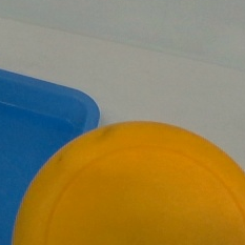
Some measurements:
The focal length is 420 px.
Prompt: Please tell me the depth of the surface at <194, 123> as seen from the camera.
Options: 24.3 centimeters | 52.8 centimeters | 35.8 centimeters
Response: 52.8 centimeters

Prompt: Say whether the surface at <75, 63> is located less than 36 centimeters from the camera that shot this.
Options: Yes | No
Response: No

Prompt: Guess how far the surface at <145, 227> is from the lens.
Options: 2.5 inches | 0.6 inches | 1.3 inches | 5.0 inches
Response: 2.5 inches

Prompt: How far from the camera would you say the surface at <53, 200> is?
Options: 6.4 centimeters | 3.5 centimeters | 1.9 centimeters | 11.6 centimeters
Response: 6.4 centimeters

